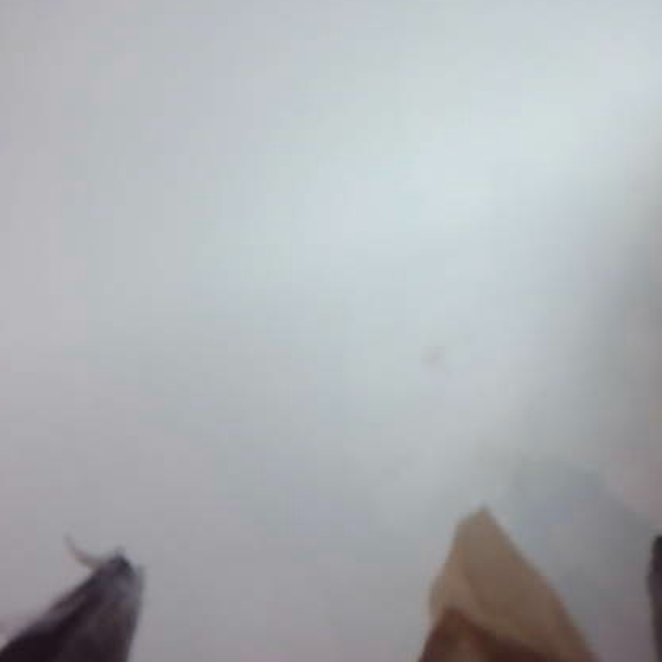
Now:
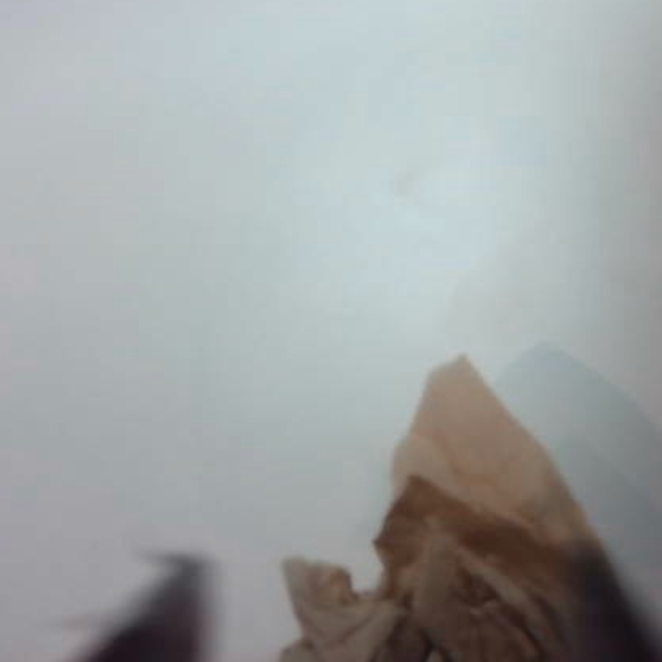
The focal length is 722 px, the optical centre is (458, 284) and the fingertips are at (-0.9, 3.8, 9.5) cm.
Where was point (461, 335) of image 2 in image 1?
[481, 487]
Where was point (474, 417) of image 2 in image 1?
[494, 557]
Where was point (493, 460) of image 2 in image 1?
[510, 593]
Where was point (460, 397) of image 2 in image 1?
[483, 541]
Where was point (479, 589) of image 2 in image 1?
out of view
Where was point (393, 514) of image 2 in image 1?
[433, 639]
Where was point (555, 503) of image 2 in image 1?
[561, 631]
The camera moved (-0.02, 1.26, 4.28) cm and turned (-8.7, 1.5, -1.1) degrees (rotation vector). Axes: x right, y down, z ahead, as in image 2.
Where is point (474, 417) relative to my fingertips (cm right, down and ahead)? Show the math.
In image 1: (494, 557)
Lens distortion: small
Without the rotation = (494, 557) rotated by (8.7, -1.5, 1.1) degrees = (470, 438)
Parallax in y = 438 - 417 = 21 px
Pixels from centre = 438 - 284 = 154 px
Depth = (focal length * move down - pixels from centre * move ahead) / parallax = (722 * 1.26 - 154 * 4.28) / 21 = (909.72 - 659.12) / 21 = 250.6 / 21 = 11.9 cm
Right of the camera = (x - centre x) * depth / focal length = (474 - 458) * 11.9 / 722 = 0.3 cm
Down from the camera = (y - centre y) * depth / focal length = (417 - 284) * 11.9 / 722 = 2.2 cm
Offset = (right, down, depth) - fingertips = (0.3, 2.2, 11.9) - (-0.9, 3.8, 9.5) = (1.2, -1.6, 2.4) cm
Between the fingers? no
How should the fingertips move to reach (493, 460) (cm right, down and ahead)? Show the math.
In image 1: (510, 593)
Lens distortion: small, but there's too little parallax to triangulate reliably
Depth ≈ 11.9 cm
Right of the camera = (x - centre x) * depth / focal length = (493 - 458) * 11.9 / 722 = 0.6 cm
Down from the camera = (y - centre y) * depth / focal length = (460 - 284) * 11.9 / 722 = 2.9 cm
Offset = (right, down, depth) - fingertips = (0.6, 2.9, 11.9) - (-0.9, 3.8, 9.5) = (1.5, -0.9, 2.4) cm
Between the fingers? no
